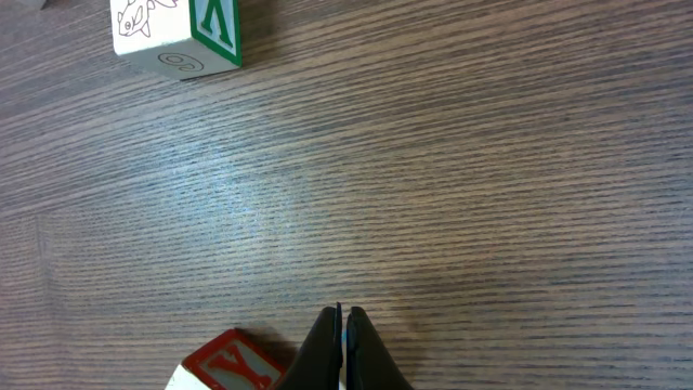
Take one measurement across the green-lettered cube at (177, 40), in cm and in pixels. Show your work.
True size ≈ 4.2 cm
Opposite edges: (113, 40), (240, 40)
Size in pixels = 240 − 113 = 127 px
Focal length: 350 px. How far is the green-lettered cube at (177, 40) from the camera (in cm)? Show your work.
Distance from the camera = focal length × true size ÷ size in pixels = 350 × 4.2 ÷ 127 = 11.6 cm
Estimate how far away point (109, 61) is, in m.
0.15
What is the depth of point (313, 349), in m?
0.07
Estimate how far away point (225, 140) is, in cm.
13.8
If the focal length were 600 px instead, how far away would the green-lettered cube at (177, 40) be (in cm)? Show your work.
Distance from the camera = focal length × true size ÷ size in pixels = 600 × 4.2 ÷ 127 = 19.8 cm
